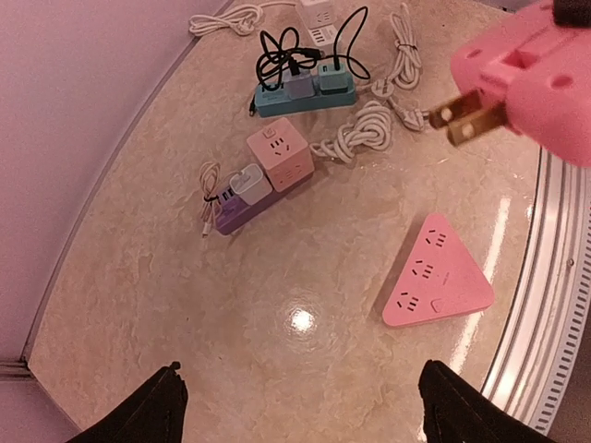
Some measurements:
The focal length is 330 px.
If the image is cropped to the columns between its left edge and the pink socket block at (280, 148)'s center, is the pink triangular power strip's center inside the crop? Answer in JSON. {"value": "no"}
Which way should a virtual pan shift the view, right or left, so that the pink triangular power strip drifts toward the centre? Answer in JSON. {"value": "right"}
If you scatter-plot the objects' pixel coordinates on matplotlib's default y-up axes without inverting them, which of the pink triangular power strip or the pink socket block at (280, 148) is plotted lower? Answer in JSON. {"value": "the pink socket block"}
